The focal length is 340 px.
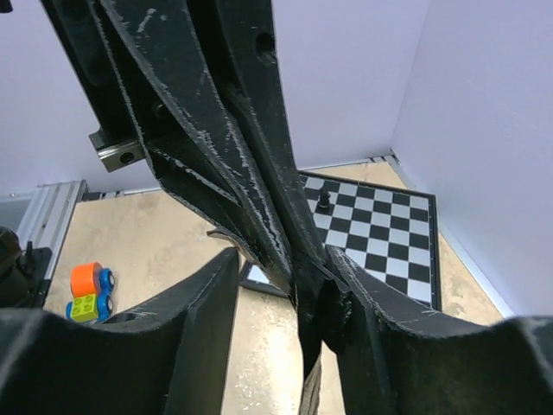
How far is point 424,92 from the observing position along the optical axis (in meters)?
0.700

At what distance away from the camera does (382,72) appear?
2.379 feet

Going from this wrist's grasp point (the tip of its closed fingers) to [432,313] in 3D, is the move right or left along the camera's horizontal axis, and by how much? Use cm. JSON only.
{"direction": "right", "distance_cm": 3.5}

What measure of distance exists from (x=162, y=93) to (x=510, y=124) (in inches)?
22.37

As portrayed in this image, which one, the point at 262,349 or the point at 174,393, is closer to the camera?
the point at 174,393

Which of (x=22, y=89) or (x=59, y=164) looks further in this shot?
(x=59, y=164)

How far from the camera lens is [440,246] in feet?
2.044

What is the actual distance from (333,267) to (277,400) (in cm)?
38.9

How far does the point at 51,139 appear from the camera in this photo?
0.671 m

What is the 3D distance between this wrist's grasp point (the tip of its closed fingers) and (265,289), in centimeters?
39.9

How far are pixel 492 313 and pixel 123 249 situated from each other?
0.634m

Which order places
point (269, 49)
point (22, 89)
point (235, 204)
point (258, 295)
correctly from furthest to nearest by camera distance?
point (22, 89)
point (258, 295)
point (235, 204)
point (269, 49)

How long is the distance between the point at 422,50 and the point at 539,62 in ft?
0.903

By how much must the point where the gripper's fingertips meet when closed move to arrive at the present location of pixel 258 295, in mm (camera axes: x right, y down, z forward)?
(-38, 115, 400)

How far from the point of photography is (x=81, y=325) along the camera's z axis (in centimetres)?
4.1

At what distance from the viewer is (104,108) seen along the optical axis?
132 millimetres

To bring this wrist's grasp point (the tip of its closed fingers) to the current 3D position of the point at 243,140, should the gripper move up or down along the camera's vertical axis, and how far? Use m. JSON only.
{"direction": "up", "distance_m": 0.041}

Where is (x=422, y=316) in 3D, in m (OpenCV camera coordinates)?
(0.029, 0.022, 0.072)

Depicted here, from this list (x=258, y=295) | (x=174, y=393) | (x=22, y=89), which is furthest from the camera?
(x=22, y=89)

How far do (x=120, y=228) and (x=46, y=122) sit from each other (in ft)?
0.817

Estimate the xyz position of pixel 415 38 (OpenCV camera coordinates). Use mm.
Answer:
(270, -357, 690)

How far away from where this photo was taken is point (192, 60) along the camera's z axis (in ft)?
0.316

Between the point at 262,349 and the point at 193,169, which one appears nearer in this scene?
the point at 193,169

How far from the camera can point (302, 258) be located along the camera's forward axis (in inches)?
4.61

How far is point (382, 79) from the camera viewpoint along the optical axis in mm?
737

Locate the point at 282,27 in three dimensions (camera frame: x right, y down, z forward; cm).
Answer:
(-0.1, -34.0, 61.9)

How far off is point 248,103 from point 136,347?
0.080 meters
